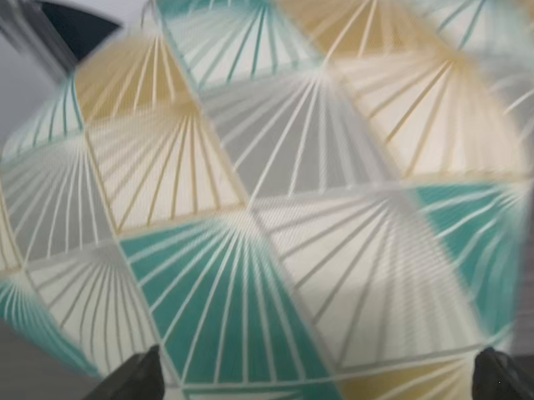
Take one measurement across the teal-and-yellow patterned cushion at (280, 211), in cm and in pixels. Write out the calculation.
True size ≈ 29.5 cm
Endpoints: (12, 134), (517, 279)
Apparent size = √((517 - 12)² + (279 - 134)²) = 525 px
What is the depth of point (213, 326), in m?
0.135
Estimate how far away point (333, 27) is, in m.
0.180
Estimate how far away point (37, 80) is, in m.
0.481
